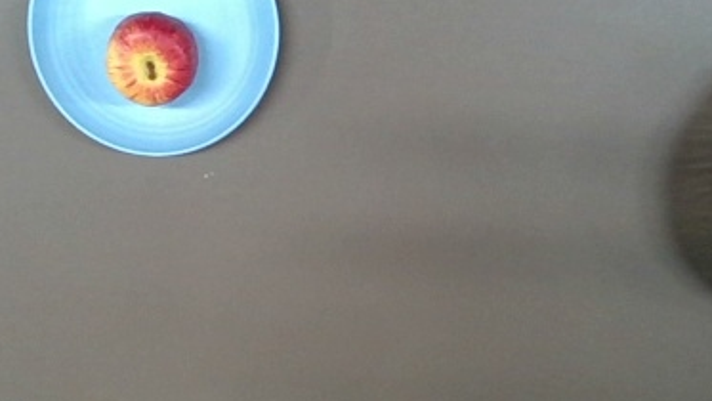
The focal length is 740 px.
Range to the apple?
Answer:
55.0 centimetres
For a two-finger grasp, how wide is the apple?
Answer:
6.7 centimetres
